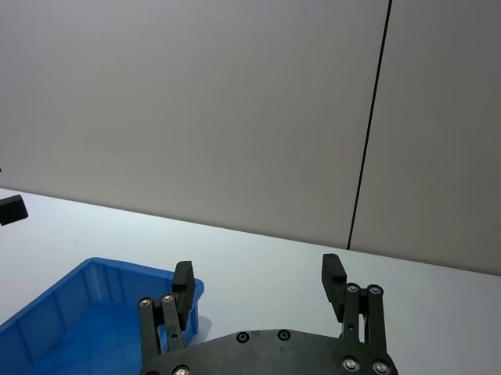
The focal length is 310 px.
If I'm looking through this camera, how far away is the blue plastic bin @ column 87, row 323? 40.7 cm
